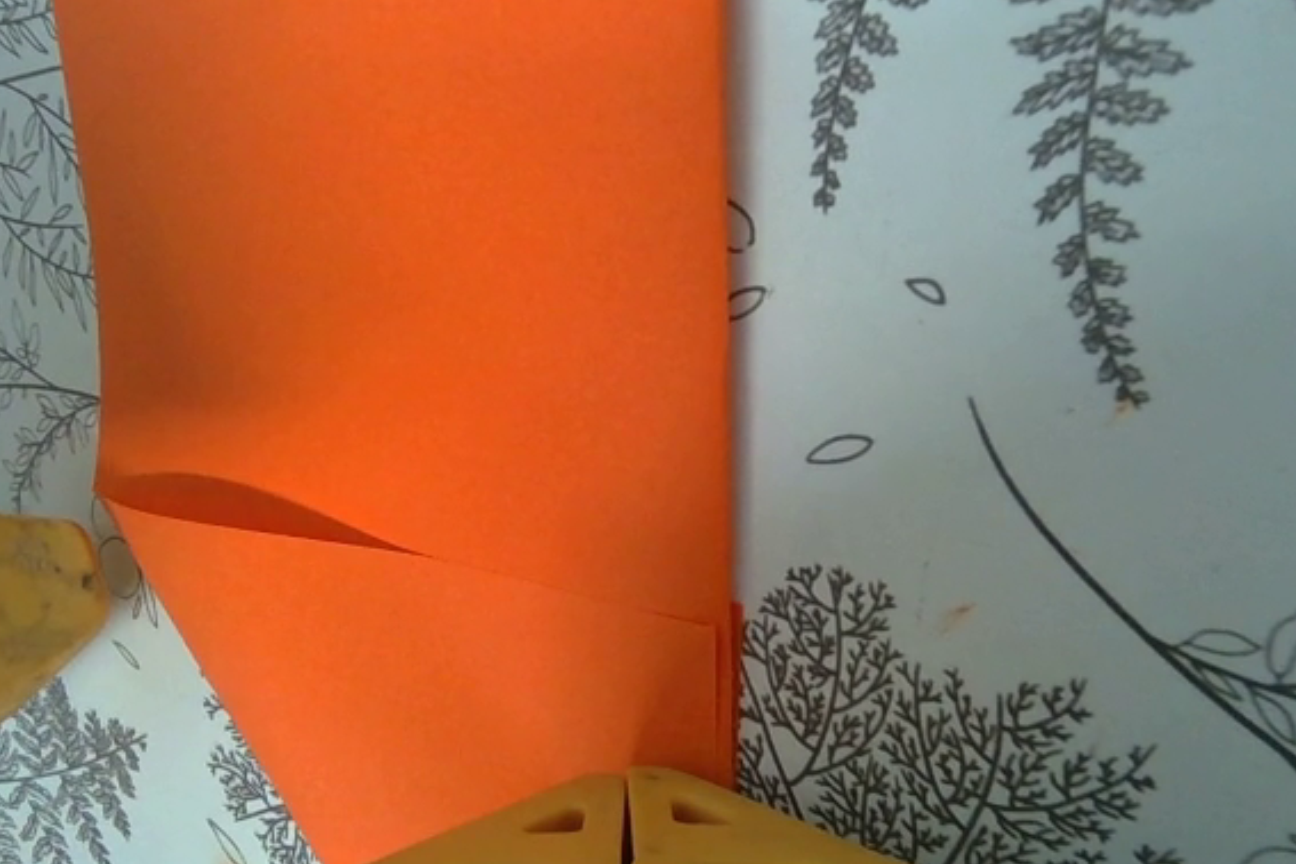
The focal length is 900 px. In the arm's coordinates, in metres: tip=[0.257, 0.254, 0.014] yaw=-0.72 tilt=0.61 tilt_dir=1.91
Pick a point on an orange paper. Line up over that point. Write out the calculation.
Orange paper: pixel (405, 184)
Going straight down, the gripper lands at: (636, 811)
Error right in the picture ≈ -0.025 m
Error up in the picture ≈ 0.065 m
Picture right, in the arm's axes = (cos(yaw), sin(yaw)) = (cos(-0.72), sin(-0.72)) = (0.752, -0.659)
Picture up, in the arm's axes = (-sin(yaw), cos(yaw)) = (0.659, 0.752)
Move = error right × picture right + error up × picture up = -0.025 × (0.752, -0.659) + 0.065 × (0.659, 0.752) = (0.024, 0.065) m
New position = tip + move = (0.257, 0.254) + (0.024, 0.065) = (0.281, 0.319) m
Length of the move = √(0.024² + 0.065²) = 0.069 m
Lined up to begin with (within 0.02 m)? 0.069 ≥ 0.02, so no
